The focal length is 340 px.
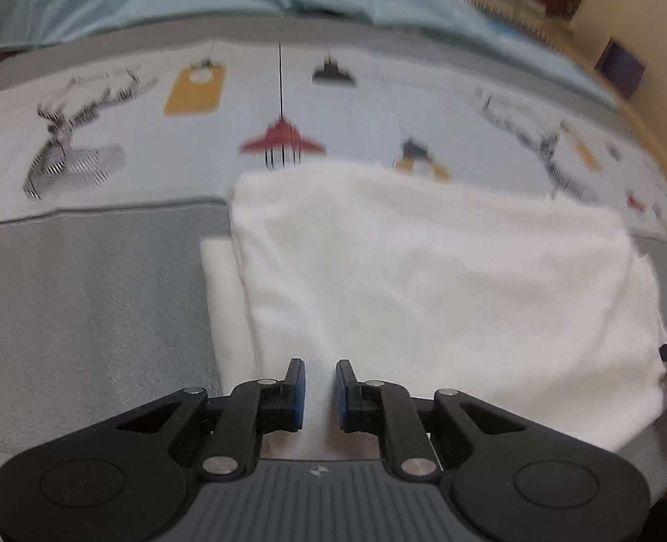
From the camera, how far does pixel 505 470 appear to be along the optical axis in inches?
2.08

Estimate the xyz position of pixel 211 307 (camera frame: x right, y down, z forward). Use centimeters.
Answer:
(-7.7, 2.3, 20.4)

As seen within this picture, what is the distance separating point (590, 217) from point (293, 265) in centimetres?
36.4

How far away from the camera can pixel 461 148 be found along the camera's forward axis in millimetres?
364

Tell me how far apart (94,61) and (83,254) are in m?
0.401

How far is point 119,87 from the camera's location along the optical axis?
327mm

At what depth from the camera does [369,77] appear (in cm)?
41.0

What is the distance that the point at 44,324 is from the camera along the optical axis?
0.184 meters

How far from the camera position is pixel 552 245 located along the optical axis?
281 mm

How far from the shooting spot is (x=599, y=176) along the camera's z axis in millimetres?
440

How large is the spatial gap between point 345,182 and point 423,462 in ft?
0.685

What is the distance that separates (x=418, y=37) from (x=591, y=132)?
42.6 cm

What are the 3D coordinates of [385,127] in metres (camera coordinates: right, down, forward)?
(0.059, -0.161, 0.353)

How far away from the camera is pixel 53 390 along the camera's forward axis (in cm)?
16.4

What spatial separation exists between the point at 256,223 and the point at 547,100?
687 mm

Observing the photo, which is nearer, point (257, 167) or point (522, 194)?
point (257, 167)

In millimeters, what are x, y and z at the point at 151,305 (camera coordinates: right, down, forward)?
(-126, 23, 211)

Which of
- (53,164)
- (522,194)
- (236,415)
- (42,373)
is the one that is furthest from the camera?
(522,194)

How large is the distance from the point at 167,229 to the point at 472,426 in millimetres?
246

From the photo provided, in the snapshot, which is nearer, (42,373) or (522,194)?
(42,373)

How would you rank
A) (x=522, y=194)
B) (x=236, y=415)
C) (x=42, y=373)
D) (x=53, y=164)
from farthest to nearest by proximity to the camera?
(x=522, y=194), (x=53, y=164), (x=42, y=373), (x=236, y=415)

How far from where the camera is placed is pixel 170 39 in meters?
0.406
